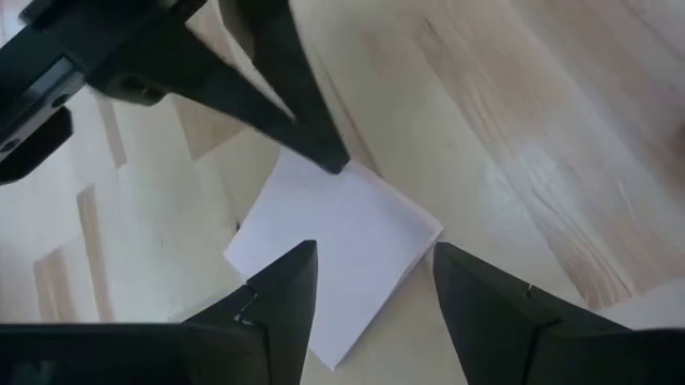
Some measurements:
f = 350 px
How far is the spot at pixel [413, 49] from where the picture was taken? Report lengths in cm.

In this image, the depth of the spot at pixel [413, 49] is roughly 16.8 centimeters.

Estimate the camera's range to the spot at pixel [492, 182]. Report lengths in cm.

The camera sees the spot at pixel [492, 182] at a depth of 14.5 centimeters.

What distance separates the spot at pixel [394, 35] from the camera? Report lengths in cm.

The distance between the lens and the spot at pixel [394, 35] is 17.2 centimeters.

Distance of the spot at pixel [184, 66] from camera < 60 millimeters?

no

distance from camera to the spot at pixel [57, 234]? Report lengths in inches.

Relative to the camera, the spot at pixel [57, 234] sits at a depth of 8.6 inches.

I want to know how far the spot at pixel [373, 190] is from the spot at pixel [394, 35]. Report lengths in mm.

The Euclidean distance from the spot at pixel [373, 190] to the spot at pixel [394, 35] measures 81 millimeters.

